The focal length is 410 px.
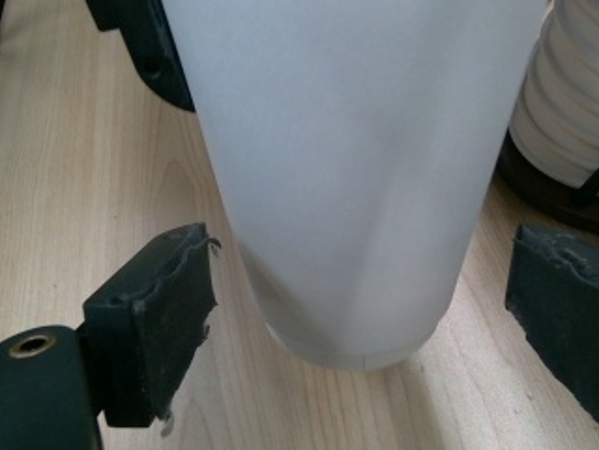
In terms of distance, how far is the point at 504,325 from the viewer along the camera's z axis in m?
0.163

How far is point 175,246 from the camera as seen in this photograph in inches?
3.35

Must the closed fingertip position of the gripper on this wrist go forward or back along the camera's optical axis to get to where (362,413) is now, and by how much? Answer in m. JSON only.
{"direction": "forward", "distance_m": 0.044}

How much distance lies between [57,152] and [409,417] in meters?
0.235

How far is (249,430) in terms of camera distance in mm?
159

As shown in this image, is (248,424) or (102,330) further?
(248,424)

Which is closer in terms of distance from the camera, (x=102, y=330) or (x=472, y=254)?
(x=102, y=330)

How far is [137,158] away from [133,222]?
42 millimetres

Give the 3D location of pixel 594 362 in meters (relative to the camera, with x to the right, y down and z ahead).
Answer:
(0.050, 0.024, 0.066)

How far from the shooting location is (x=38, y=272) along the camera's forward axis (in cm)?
20.8

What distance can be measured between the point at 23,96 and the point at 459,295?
291mm

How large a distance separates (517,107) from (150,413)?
19.0cm

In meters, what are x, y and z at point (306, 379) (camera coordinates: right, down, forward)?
(0.003, 0.063, 0.165)

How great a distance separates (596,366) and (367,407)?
0.105 m

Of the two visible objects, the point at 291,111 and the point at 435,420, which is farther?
the point at 435,420

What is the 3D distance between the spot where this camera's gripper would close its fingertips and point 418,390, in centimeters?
8.0

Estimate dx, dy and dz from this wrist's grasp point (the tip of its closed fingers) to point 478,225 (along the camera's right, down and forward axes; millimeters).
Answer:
(67, -6, 74)

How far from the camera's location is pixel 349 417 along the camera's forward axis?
0.512 feet

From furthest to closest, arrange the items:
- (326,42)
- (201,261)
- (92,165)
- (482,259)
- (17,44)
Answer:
(17,44) > (92,165) > (482,259) > (201,261) > (326,42)

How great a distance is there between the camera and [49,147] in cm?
24.9

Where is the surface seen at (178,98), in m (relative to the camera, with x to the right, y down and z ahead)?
(-0.027, -0.029, 0.095)

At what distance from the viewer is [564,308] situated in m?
0.073

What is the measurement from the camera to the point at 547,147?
0.549 feet

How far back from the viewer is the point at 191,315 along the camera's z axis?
86mm

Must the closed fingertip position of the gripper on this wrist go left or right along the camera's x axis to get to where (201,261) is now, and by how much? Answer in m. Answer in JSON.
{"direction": "left", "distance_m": 0.037}

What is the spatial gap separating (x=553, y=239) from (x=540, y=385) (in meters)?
0.100

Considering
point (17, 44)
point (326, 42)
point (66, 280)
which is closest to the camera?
point (326, 42)
